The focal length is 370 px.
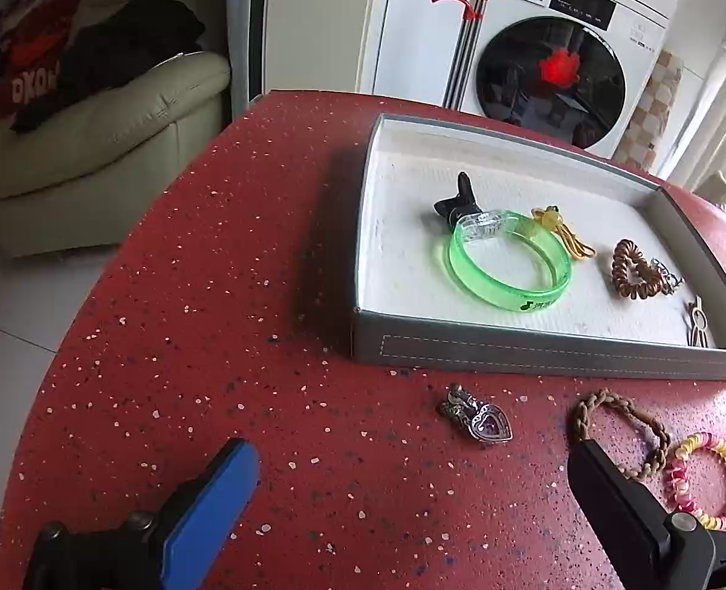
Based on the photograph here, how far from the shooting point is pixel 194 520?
0.068m

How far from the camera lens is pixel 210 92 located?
0.781 m

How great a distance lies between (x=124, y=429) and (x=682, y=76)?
1674mm

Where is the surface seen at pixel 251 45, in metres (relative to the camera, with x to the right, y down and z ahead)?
(-0.312, -0.654, 0.787)

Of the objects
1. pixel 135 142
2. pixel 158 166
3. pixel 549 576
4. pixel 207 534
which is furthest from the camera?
pixel 158 166

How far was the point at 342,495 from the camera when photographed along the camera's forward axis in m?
0.129

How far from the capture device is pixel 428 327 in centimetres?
14.2

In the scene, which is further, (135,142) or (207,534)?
(135,142)

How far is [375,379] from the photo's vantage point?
0.537ft

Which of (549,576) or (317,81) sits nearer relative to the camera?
(549,576)

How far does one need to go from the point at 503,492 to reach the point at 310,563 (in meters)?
0.083

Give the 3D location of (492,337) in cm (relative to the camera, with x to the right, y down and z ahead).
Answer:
(5.2, 1.7, 14.3)

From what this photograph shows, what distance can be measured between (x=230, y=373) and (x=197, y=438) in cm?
3.4

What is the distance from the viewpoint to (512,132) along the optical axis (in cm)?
38.2

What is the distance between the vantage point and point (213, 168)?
28.3cm

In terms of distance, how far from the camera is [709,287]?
0.694 feet

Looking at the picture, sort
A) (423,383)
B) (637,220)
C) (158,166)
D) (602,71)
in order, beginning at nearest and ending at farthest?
(423,383)
(637,220)
(158,166)
(602,71)

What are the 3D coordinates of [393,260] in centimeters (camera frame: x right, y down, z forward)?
(1.7, -2.0, 21.2)

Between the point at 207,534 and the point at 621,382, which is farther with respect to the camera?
the point at 621,382

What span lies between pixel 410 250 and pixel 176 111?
0.720m

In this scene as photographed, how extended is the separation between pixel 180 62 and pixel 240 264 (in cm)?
86.6

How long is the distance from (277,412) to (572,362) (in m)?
0.138

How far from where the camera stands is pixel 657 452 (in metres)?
0.133
